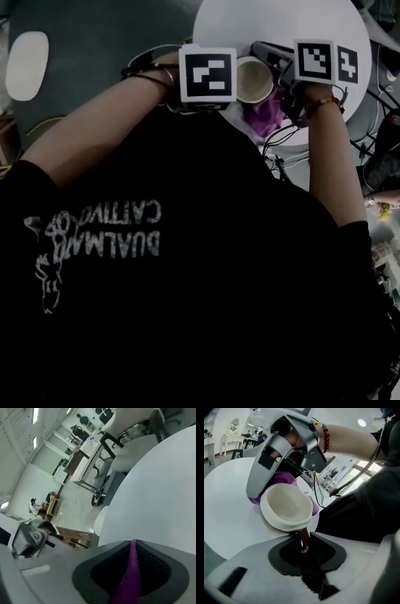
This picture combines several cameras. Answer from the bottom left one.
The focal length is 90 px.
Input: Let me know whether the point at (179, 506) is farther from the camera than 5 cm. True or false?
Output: true
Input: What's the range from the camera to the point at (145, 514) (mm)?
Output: 138 mm
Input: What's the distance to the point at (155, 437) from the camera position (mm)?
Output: 437 mm
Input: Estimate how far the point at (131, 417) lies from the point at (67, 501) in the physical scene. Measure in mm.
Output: 3417 mm
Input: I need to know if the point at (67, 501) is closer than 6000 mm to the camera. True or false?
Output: true
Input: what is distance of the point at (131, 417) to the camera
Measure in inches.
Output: 19.5 in
